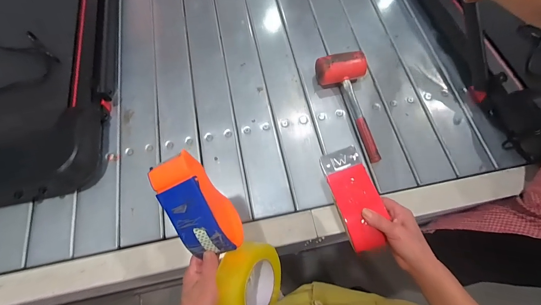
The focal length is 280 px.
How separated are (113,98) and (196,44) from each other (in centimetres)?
28.7

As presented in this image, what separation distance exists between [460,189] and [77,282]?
0.867 metres

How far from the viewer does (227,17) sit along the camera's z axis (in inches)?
35.41

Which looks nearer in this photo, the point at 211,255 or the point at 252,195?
the point at 211,255

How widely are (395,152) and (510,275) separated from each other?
521 millimetres

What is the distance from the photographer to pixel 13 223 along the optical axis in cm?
63.2

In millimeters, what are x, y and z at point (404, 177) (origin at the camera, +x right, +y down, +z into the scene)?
(329, 61, 679)

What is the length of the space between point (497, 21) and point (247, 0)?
72.9cm

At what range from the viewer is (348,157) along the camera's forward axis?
1.569 feet

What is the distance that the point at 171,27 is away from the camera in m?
0.874

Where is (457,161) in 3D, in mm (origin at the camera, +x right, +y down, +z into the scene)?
(469, 22, 690)

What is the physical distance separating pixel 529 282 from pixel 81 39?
1395 mm

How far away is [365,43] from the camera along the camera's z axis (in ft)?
2.746

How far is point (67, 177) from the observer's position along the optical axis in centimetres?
58.7

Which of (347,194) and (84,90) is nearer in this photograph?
(347,194)

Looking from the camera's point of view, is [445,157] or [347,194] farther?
[445,157]

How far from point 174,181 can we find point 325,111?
49.9cm

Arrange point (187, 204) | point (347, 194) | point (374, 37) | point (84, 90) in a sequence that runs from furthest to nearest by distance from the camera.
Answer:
point (374, 37) > point (84, 90) > point (347, 194) > point (187, 204)

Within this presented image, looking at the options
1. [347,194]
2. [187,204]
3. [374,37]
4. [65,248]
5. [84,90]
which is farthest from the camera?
[374,37]

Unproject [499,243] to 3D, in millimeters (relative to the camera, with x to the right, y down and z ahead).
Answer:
(677, 267, 816)

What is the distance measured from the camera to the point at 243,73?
0.804 metres

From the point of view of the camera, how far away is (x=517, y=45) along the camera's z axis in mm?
722

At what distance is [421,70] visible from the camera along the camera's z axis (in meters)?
0.801
